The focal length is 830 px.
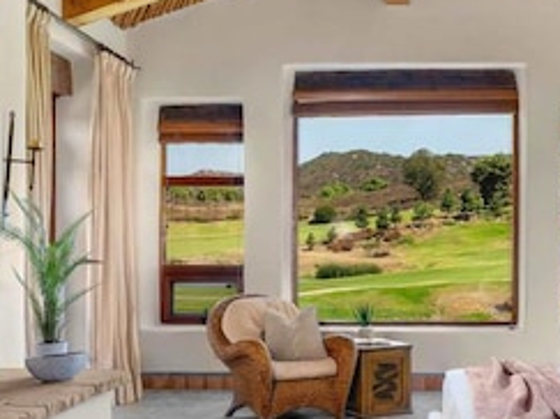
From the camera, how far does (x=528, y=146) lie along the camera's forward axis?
657 cm

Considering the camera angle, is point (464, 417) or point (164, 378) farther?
point (164, 378)

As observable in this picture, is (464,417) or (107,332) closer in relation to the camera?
(464,417)

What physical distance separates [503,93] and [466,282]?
1624 mm

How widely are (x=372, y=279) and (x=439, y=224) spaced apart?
75 centimetres

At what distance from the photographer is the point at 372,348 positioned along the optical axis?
5.58 m

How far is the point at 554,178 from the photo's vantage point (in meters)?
6.52

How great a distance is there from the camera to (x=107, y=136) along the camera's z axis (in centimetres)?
640

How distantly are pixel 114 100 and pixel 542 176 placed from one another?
338 cm

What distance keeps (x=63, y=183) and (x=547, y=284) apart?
3.80 meters

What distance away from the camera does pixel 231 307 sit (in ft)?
18.4

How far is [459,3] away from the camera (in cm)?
671

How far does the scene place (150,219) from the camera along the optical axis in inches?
283

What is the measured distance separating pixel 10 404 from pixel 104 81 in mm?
3605

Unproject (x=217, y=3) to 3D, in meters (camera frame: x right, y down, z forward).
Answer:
(-0.48, -1.68, 7.05)

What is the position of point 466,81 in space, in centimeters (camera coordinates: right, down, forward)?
(155, -106, 678)

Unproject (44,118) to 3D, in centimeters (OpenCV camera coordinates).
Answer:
(-139, -54, 535)

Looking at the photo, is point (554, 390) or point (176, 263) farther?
point (176, 263)

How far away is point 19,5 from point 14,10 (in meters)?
0.06

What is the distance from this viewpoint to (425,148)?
279 inches

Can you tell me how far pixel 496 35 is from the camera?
6648 millimetres
